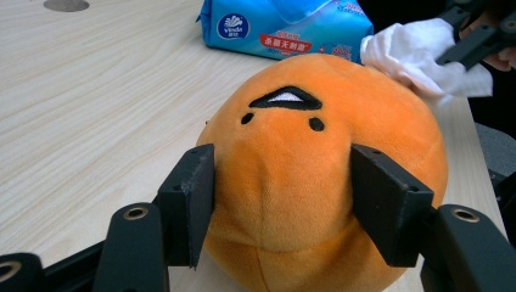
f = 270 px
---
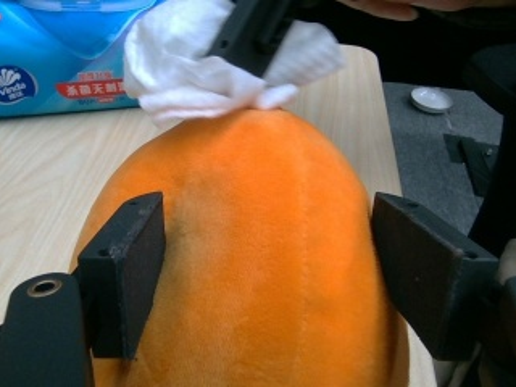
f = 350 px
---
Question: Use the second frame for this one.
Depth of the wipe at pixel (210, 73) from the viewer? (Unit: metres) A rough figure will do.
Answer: The wipe at pixel (210, 73) sits about 0.11 m away.

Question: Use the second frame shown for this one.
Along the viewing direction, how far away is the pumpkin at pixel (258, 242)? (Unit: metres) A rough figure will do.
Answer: Roughly 0.08 m.

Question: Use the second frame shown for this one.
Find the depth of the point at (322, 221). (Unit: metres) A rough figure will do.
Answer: The camera is 0.09 m from the point at (322, 221).

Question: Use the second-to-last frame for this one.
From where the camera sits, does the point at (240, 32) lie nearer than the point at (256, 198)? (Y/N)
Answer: N

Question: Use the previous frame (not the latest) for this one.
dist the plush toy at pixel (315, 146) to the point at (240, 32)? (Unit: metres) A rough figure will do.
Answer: About 0.25 m apart.

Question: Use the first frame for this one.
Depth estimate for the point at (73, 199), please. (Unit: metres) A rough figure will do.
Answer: About 0.16 m.

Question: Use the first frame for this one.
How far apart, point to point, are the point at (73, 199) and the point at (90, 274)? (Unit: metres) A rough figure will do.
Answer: It comes to 0.12 m.

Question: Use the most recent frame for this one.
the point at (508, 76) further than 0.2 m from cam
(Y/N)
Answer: Y

